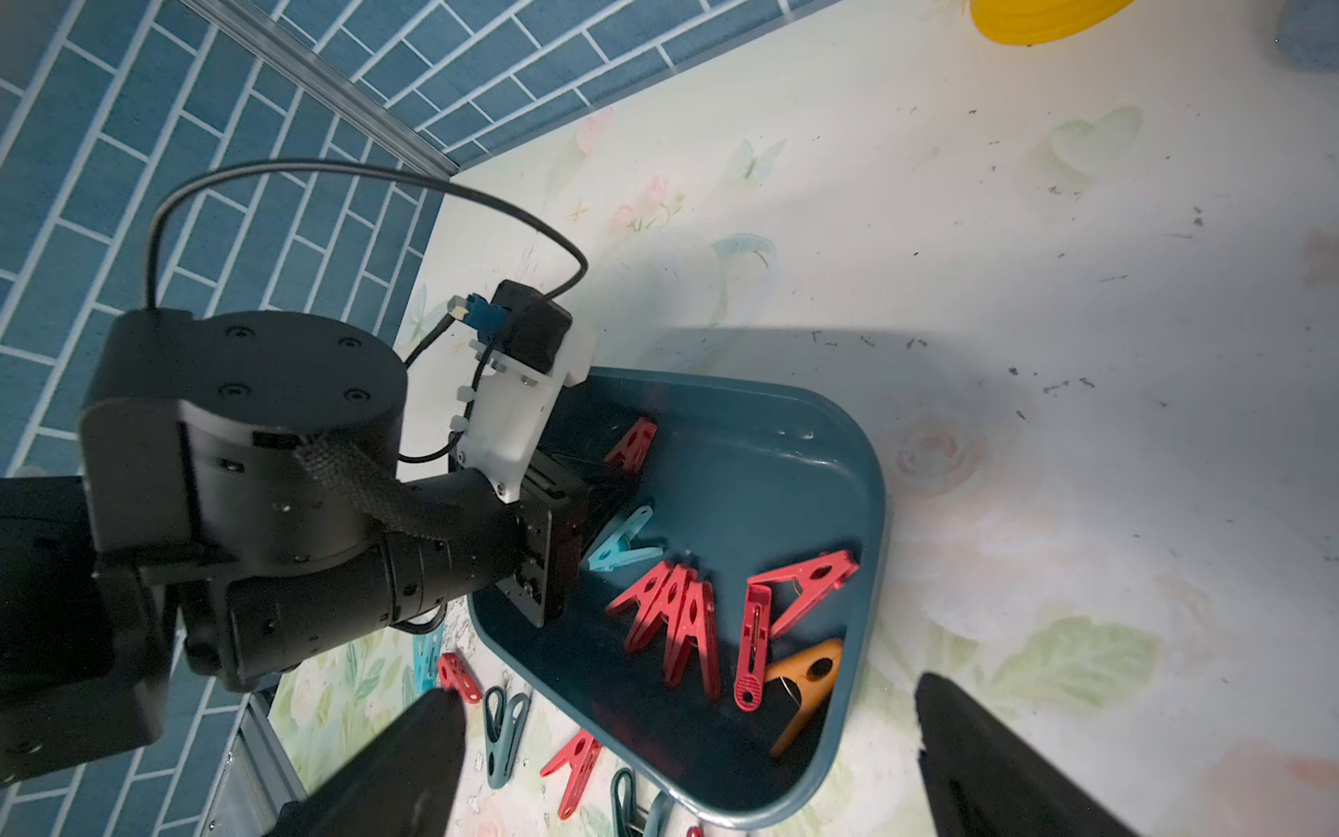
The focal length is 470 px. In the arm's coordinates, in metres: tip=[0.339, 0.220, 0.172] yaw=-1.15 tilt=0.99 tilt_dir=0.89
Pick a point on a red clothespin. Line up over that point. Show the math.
Red clothespin: pixel (632, 444)
Where the gripper would land: (874, 665)
Offset right in the picture ~ -0.134 m
Offset up in the picture ~ 0.121 m
Picture right, in the arm's axes = (cos(yaw), sin(yaw)) = (cos(-1.15), sin(-1.15)) = (0.408, -0.913)
Picture up, in the arm's axes = (-sin(yaw), cos(yaw)) = (0.913, 0.408)
Move = offset right * picture right + offset up * picture up = -0.134 * (0.408, -0.913) + 0.121 * (0.913, 0.408) = (0.056, 0.172) m
New position = tip + move = (0.339, 0.220) + (0.056, 0.172) = (0.395, 0.392) m
Distance to move = sqrt(0.056**2 + 0.172**2) = 0.181 m
Lined up before the move (within 0.02 m)? 0.181 >= 0.02, so no
